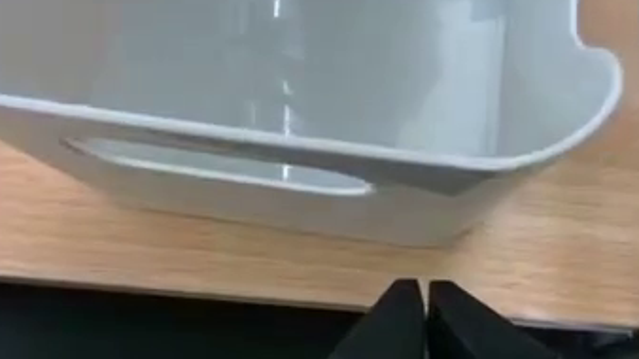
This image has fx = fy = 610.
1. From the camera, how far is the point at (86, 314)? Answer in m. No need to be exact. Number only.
0.21
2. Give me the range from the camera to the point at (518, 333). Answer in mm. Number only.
80
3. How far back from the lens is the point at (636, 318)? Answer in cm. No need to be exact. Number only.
16
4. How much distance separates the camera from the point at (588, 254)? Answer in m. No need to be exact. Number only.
0.16
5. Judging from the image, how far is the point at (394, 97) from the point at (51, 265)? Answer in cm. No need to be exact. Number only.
11
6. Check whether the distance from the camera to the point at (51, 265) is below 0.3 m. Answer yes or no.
Yes.
